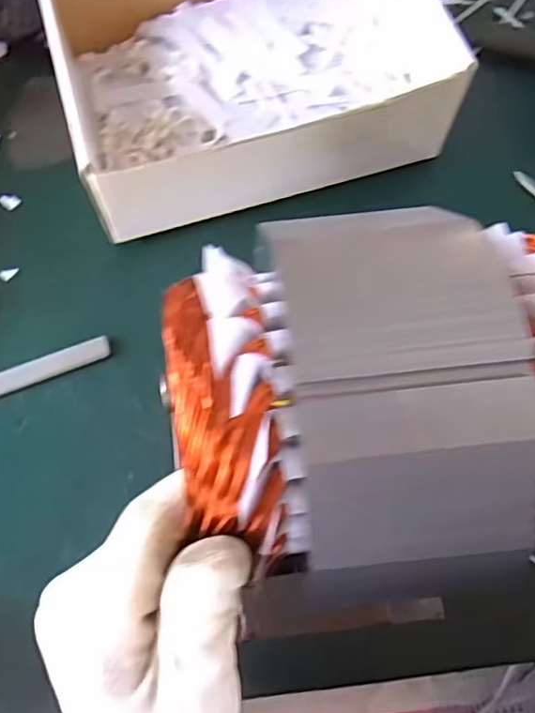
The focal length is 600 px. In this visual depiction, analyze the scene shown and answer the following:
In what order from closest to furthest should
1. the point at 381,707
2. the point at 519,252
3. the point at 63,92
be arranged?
the point at 519,252, the point at 63,92, the point at 381,707

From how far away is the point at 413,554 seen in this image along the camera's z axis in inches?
8.06

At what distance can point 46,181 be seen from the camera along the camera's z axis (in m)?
0.44

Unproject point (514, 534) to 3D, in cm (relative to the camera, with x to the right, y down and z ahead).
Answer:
(7.6, 5.5, 19.3)

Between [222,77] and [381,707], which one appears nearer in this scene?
[222,77]

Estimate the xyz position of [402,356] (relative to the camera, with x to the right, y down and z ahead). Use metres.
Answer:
(0.041, 0.000, 0.186)

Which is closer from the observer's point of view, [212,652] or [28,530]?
[212,652]

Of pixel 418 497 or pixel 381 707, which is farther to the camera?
pixel 381 707

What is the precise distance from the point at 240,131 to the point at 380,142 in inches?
3.65

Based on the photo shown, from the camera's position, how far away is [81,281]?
417 millimetres

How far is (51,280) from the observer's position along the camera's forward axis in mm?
414

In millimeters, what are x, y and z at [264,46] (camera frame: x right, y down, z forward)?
(-3, -221, 423)

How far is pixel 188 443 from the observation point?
0.19 metres

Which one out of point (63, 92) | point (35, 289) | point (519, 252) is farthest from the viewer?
point (35, 289)

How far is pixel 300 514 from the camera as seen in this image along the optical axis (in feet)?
0.68

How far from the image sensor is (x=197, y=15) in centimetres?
43.2

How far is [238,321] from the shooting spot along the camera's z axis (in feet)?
0.66

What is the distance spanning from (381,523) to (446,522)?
20mm

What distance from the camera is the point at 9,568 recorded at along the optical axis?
14.02 inches

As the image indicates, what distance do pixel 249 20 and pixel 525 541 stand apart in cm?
39.7

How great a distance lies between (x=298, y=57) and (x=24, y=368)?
285 mm

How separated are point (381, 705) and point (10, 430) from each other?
39.5 centimetres

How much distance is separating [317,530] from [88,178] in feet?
0.79
